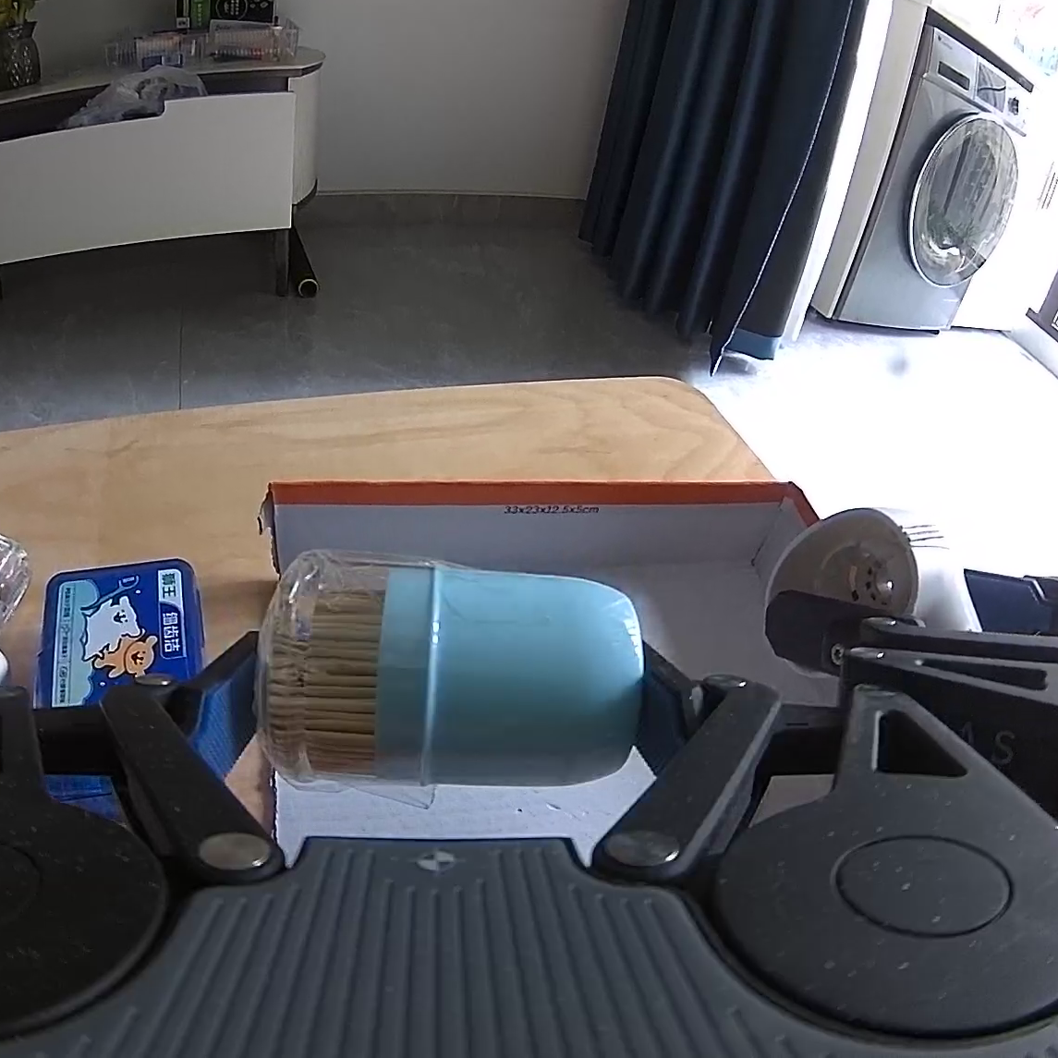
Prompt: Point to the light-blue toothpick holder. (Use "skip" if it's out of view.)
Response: (510,675)

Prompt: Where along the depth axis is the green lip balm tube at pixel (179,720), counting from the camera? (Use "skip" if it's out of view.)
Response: skip

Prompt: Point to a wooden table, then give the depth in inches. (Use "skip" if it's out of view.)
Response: (76,477), 12.1 in

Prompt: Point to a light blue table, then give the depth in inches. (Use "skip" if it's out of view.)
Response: skip

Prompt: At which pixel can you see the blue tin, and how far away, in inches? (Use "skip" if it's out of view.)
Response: (122,634), 8.3 in

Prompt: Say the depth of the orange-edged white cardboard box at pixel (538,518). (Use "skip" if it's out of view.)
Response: 10.7 in

